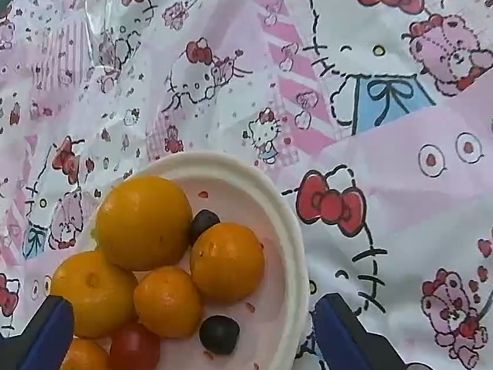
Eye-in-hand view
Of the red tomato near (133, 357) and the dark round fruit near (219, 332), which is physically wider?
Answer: The red tomato
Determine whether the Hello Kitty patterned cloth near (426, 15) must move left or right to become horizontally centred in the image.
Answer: Left
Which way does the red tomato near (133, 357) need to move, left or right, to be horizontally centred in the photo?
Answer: Right
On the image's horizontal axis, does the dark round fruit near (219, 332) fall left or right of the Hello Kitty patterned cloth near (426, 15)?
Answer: Left
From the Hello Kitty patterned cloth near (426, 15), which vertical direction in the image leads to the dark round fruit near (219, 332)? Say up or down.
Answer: Down
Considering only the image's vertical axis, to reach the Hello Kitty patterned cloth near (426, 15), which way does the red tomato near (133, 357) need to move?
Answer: Up
